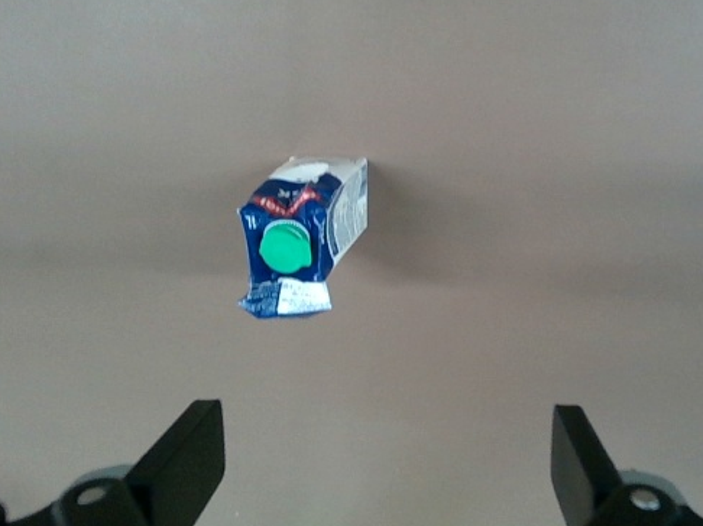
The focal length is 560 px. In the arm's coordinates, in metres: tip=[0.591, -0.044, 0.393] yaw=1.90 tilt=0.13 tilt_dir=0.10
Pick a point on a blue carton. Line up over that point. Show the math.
Blue carton: at (305, 213)
Where the gripper would land: (426, 178)
Gap right in the picture ≈ -0.076 m
Gap up in the picture ≈ 0.009 m (as if seen from straight overhead; perspective puts the point's pixel below the landing spot)
Picture right, in the arm's axes = (cos(yaw), sin(yaw)) = (cos(1.90), sin(1.90)) = (-0.323, 0.946)
Picture up, in the arm's axes = (-sin(yaw), cos(yaw)) = (-0.946, -0.323)
Move = gap right · picture right + gap up · picture up = -0.076 · (-0.323, 0.946) + 0.009 · (-0.946, -0.323) = (0.016, -0.075) m
Goal = tip + move = (0.591, -0.044) + (0.016, -0.075) = (0.607, -0.119) m
Distance to move = √(0.016² + (-0.075)²) = 0.077 m
Lined up to begin with (within 0.02 m)? 0.077 ≥ 0.02, so no
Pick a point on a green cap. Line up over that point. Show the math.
Green cap: at (287, 240)
Where the gripper would land: (426, 178)
Gap right in the picture ≈ -0.085 m
Gap up in the picture ≈ -0.005 m
Picture right, in the arm's axes = (cos(yaw), sin(yaw)) = (cos(1.90), sin(1.90)) = (-0.323, 0.946)
Picture up, in the arm's axes = (-sin(yaw), cos(yaw)) = (-0.946, -0.323)
Move = gap right · picture right + gap up · picture up = -0.085 · (-0.323, 0.946) + (-0.005) · (-0.946, -0.323) = (0.032, -0.079) m
Goal = tip + move = (0.591, -0.044) + (0.032, -0.079) = (0.623, -0.123) m
Distance to move = √(0.032² + (-0.079)²) = 0.085 m
Lined up to begin with (within 0.02 m)? 0.085 ≥ 0.02, so no
